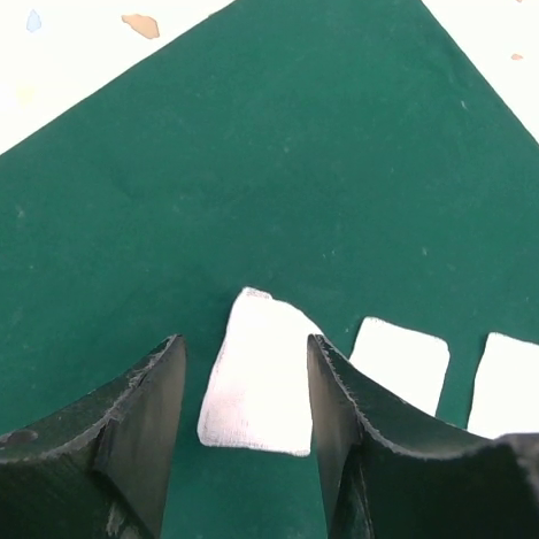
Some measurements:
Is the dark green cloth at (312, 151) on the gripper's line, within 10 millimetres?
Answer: no
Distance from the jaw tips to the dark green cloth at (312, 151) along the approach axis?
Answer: 10.7 centimetres
